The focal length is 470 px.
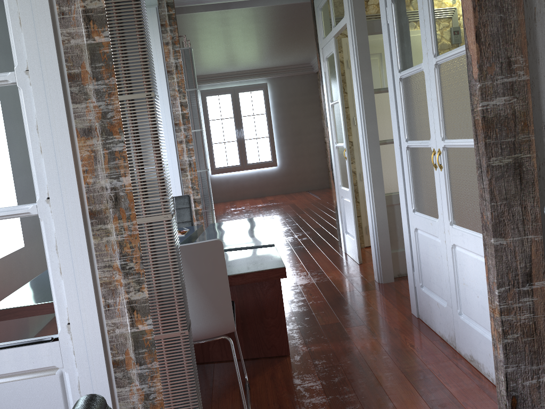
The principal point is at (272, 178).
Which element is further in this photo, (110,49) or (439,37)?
(439,37)

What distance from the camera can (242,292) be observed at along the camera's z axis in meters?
2.82

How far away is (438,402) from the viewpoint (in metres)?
2.18

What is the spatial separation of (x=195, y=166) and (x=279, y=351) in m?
2.31

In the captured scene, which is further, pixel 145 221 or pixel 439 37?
pixel 439 37

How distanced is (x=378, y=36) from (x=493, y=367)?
105 inches

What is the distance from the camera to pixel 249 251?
281 centimetres

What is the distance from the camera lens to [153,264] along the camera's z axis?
5.10ft

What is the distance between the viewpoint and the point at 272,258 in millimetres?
2561

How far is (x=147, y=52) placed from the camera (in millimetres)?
1502

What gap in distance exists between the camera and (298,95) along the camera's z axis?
37.0ft

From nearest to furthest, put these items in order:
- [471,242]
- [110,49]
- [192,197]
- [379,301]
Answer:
[110,49], [471,242], [379,301], [192,197]

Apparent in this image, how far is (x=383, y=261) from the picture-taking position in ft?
12.9

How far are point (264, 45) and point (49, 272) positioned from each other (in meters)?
7.32

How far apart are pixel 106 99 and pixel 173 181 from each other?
316 cm

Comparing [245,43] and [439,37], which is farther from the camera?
[245,43]

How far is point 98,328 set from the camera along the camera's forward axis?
1581mm

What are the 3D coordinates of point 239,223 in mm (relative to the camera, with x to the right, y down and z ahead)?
(-270, 372, 3827)

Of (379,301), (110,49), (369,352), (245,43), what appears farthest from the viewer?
(245,43)

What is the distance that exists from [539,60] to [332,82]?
3182 mm

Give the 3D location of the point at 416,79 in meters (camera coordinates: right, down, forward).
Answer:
(0.83, -0.57, 2.72)

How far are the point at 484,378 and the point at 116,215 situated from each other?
195cm

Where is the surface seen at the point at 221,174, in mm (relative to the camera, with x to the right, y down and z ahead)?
(-1211, -89, 11232)
